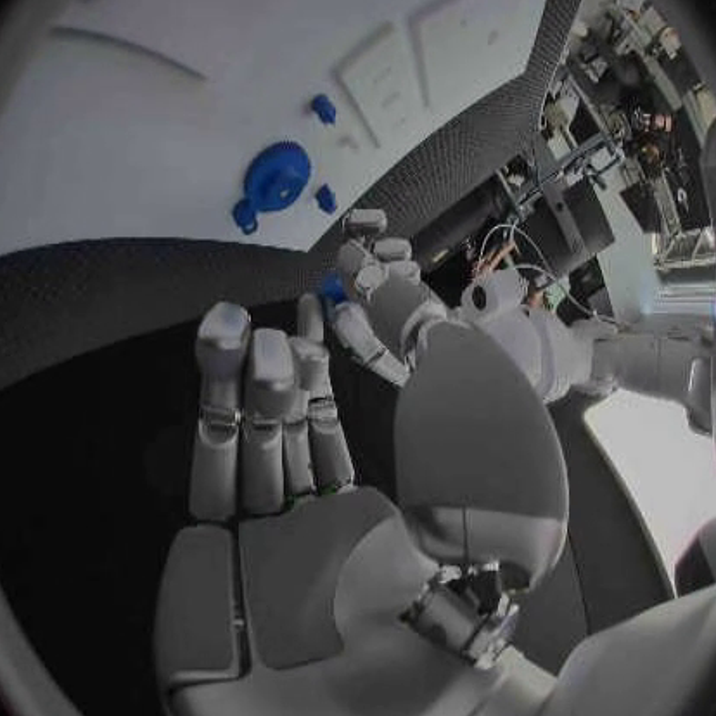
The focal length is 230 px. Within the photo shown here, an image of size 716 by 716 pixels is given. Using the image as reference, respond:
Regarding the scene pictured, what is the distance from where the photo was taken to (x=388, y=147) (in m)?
0.23

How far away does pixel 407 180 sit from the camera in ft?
1.08

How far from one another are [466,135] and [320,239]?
0.27 meters

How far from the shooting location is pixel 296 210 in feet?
0.79

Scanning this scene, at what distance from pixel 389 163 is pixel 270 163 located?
0.18 meters

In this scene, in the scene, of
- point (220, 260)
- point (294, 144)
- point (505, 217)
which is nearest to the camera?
point (294, 144)

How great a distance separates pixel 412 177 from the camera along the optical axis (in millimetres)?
330

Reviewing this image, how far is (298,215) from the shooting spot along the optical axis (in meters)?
0.25

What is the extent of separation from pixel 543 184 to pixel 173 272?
1368 mm

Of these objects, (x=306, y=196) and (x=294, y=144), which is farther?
(x=306, y=196)

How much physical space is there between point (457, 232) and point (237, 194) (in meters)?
1.44

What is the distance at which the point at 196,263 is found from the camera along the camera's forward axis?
0.667ft

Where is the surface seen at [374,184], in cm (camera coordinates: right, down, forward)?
(2.3, -19.4, 28.9)

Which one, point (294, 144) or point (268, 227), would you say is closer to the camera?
point (294, 144)

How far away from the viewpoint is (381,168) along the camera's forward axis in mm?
262

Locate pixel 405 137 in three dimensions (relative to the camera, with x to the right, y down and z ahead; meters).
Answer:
(0.056, -0.207, 0.223)

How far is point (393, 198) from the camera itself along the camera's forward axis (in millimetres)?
364

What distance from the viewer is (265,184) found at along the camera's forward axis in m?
0.16

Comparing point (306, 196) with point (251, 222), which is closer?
point (251, 222)

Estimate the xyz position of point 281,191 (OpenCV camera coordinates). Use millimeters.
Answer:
(-64, -111, 169)

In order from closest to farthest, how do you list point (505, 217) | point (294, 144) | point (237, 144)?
point (237, 144)
point (294, 144)
point (505, 217)

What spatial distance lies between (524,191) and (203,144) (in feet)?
4.34

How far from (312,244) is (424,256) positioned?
52.16 inches
